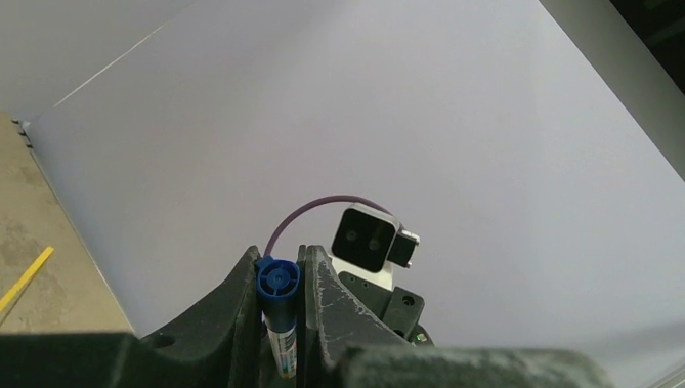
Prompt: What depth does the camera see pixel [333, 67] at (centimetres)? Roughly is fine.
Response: About 81 centimetres

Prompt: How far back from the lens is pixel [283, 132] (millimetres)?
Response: About 810 millimetres

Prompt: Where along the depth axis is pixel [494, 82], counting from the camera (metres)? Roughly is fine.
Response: About 0.78 metres

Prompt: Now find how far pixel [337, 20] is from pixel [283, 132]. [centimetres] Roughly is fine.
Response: About 23 centimetres

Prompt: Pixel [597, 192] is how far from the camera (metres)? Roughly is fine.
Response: About 0.76 metres

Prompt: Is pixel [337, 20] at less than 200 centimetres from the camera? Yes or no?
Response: Yes

